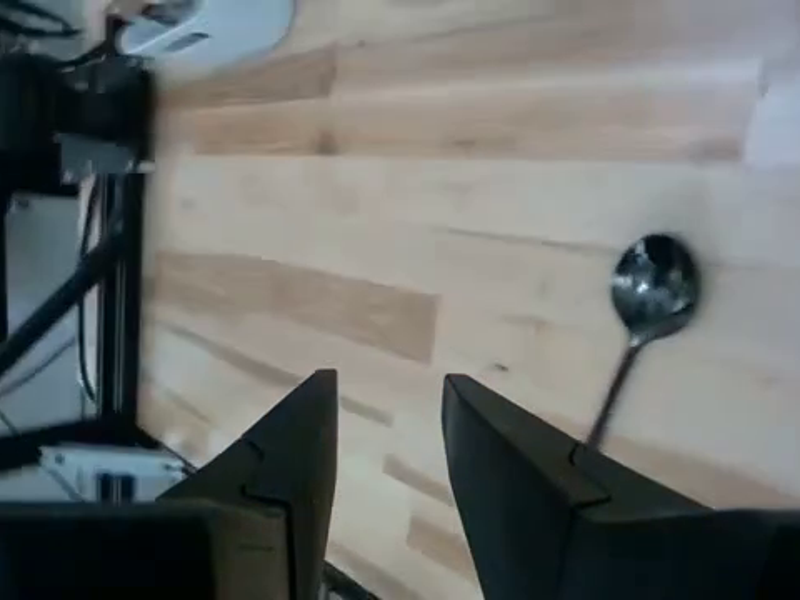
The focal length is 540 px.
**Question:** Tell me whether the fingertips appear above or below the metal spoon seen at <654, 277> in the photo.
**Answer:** below

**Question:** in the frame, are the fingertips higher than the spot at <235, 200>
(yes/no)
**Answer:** no

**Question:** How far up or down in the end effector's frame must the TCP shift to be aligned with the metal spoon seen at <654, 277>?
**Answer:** down 2.0 cm

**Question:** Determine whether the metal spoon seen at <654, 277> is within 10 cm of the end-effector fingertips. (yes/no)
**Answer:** no

